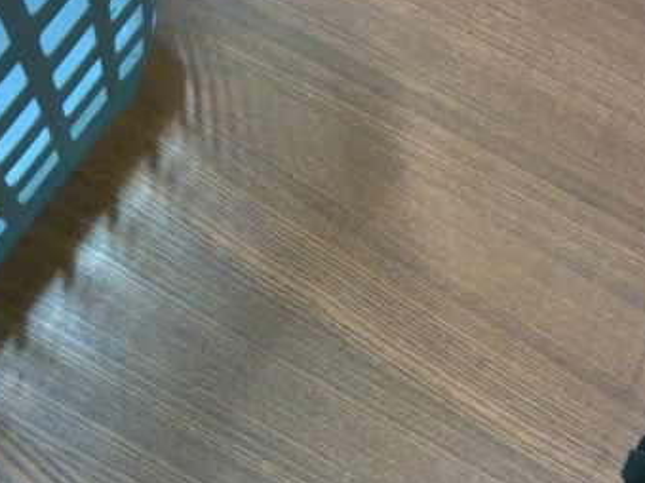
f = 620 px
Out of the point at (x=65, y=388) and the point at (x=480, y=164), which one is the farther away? The point at (x=480, y=164).
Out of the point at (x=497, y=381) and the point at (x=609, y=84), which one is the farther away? The point at (x=609, y=84).
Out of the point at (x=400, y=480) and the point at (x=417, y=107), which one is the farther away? The point at (x=417, y=107).
